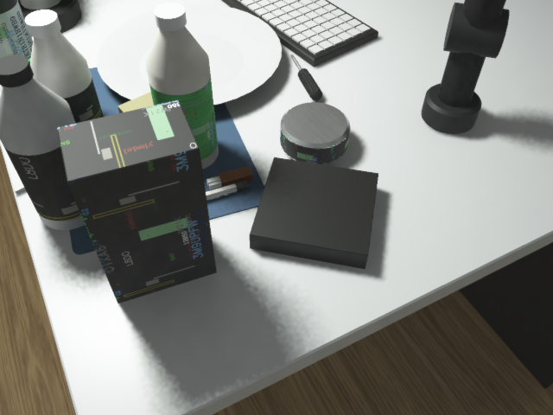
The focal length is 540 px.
Of the spot at (200, 272) and the box @ (141, 197), the lower depth value goes to the box @ (141, 197).
Seen from the camera, of the bottle @ (183, 76) and the can @ (314, 133) the further one is the can.
The distance between the lens and the spot at (390, 130) is 69.7 centimetres.
As for the spot at (221, 136) and the spot at (209, 15), the farther away is the spot at (209, 15).
